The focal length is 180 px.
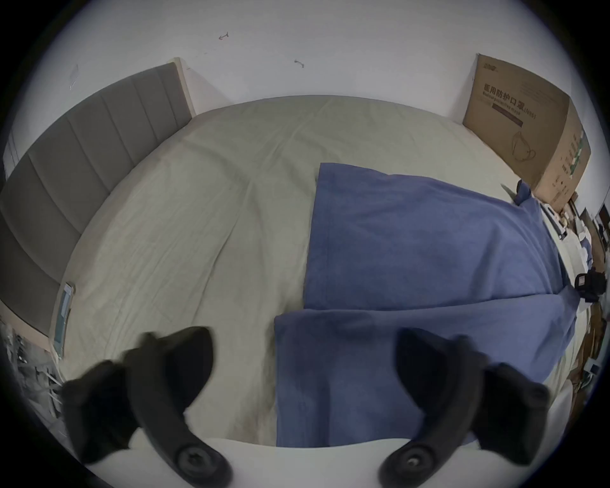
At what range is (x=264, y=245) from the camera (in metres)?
0.18

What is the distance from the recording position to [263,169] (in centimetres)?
25.8

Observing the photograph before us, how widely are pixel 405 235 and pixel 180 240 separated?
259 millimetres

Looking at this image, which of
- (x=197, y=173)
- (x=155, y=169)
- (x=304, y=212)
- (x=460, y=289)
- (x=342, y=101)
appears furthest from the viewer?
(x=342, y=101)

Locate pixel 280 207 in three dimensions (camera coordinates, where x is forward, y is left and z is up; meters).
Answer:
(0.208, 0.029, 0.043)

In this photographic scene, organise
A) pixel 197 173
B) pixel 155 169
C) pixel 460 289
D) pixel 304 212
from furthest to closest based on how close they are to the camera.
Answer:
pixel 155 169
pixel 197 173
pixel 304 212
pixel 460 289

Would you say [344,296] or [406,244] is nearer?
[344,296]

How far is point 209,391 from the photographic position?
100 mm

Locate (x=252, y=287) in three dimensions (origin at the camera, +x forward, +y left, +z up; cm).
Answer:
(15.4, 4.7, -3.8)

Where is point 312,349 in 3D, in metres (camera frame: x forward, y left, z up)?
(0.118, -0.005, -0.076)

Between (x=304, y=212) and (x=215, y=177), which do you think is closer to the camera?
(x=304, y=212)

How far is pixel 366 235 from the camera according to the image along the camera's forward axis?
175 mm

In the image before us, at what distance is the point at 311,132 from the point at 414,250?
31.8 cm

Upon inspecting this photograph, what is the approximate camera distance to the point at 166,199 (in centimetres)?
24.0

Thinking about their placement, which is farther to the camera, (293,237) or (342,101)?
(342,101)

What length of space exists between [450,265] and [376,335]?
0.11 metres

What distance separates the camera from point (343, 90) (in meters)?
0.64

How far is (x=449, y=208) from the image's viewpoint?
0.19 metres

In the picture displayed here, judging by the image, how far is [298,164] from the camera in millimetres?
261

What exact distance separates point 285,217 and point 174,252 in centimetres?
14.0

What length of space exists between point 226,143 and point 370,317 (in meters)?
0.42

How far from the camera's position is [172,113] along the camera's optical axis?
52.3 cm

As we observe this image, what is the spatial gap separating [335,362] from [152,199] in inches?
14.72
